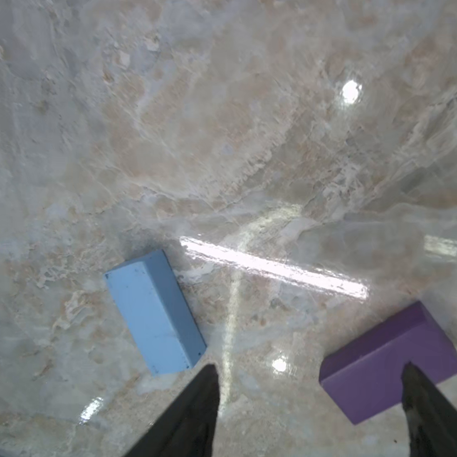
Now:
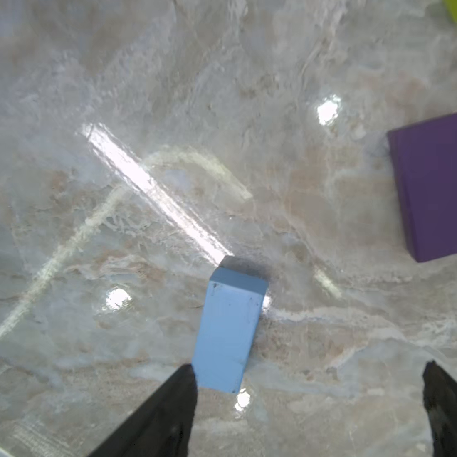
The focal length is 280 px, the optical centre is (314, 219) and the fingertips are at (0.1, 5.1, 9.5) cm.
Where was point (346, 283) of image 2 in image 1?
[220, 205]
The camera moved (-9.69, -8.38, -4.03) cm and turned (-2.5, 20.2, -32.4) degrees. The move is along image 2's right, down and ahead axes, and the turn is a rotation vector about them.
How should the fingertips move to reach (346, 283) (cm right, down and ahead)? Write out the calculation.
In image 1: (220, 205)
Lens distortion: small
Without the rotation = (220, 205) rotated by (2.5, -20.2, 32.4) degrees = (127, 100)
Disparity in x = 127 − 346 = -219 px
Pixels from centre = 127 − 314 = -187 px
Depth = (focal length × move right − pixels from centre × move ahead) ÷ disparity = (280 × (-9.69) − (-187) × (-4.03)) ÷ (-219) = (-2713.2 − 753.61) ÷ (-219) = -3466.81 ÷ (-219) = 15.8 cm
Right of the camera ≈ 1.8 cm
Down from the camera ≈ 3.4 cm
From the fingertips = (right, down, depth) − fingertips = (1.8, 3.4, 15.8) − (0.1, 5.1, 9.5) = (1.7, -1.7, 6.3) cm
Between the fingers? no
